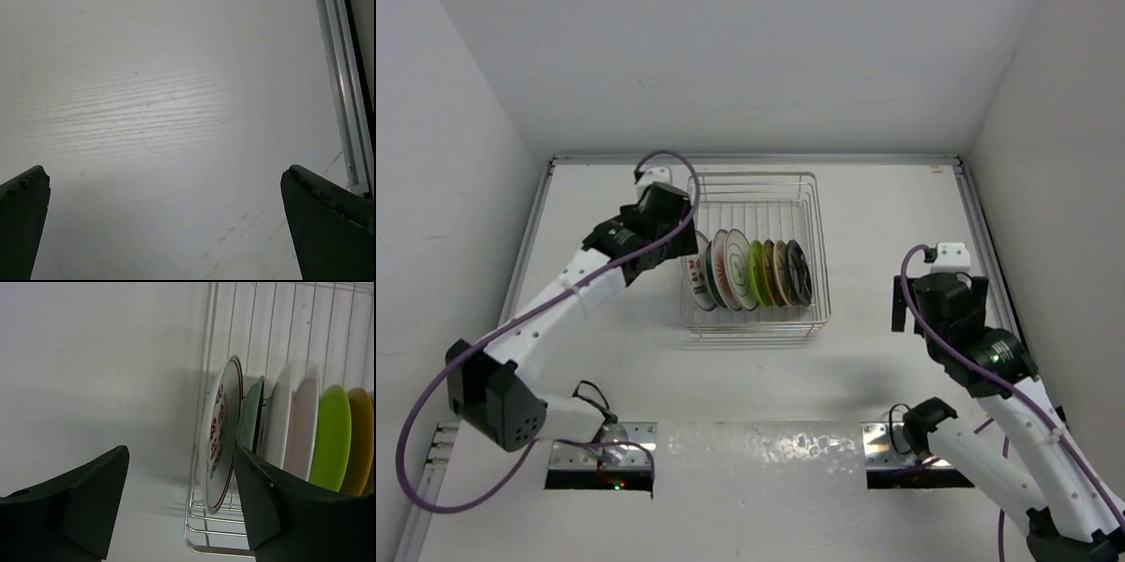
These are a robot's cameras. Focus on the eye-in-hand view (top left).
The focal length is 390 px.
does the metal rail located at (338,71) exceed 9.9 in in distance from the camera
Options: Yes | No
Yes
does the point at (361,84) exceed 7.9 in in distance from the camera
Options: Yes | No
Yes
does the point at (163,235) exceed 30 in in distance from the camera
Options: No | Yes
No
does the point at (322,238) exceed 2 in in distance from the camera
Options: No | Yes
Yes
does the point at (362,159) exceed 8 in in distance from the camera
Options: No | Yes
Yes
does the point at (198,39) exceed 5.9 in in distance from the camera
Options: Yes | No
Yes
